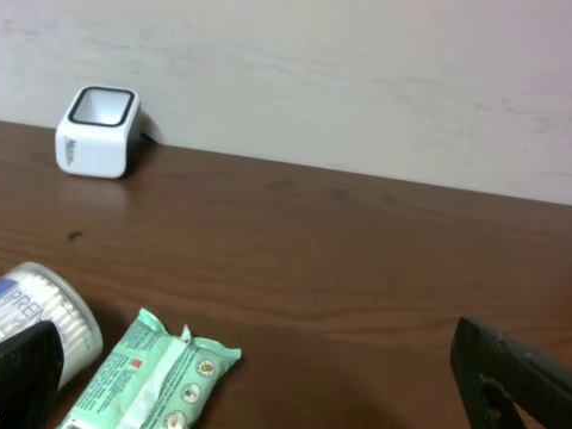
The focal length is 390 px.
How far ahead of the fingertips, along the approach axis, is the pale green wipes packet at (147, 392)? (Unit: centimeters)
8.9 cm.

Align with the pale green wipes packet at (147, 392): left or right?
Left.

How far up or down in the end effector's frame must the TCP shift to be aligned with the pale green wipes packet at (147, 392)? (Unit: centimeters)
Down by 11.8 cm.

